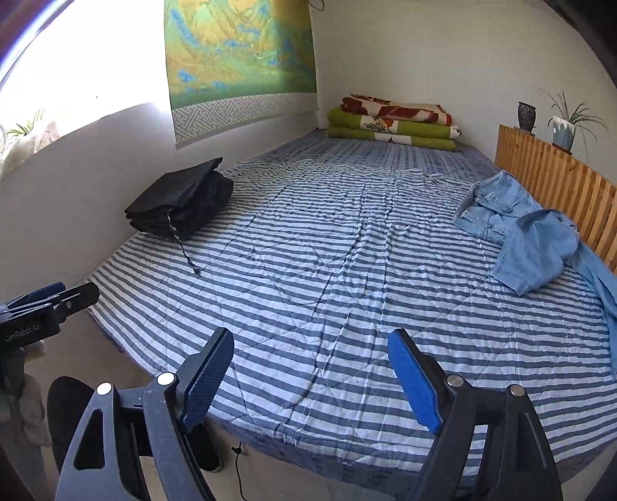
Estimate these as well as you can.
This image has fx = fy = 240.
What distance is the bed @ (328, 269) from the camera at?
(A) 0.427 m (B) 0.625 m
A
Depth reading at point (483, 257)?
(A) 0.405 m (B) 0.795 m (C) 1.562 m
A
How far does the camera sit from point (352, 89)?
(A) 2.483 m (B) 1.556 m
B
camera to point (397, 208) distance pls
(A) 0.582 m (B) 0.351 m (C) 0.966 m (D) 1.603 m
A
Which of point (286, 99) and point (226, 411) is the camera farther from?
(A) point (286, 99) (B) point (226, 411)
A
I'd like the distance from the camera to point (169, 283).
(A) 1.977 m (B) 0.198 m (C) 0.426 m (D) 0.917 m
C
